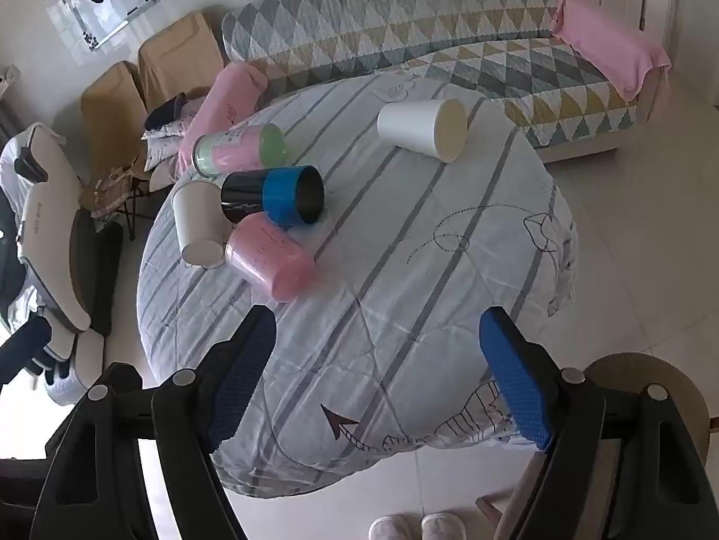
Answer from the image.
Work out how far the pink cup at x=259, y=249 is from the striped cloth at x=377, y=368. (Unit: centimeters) 14.4 cm
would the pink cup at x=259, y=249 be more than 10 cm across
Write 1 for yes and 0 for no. 0
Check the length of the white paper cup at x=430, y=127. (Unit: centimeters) 10.2 cm
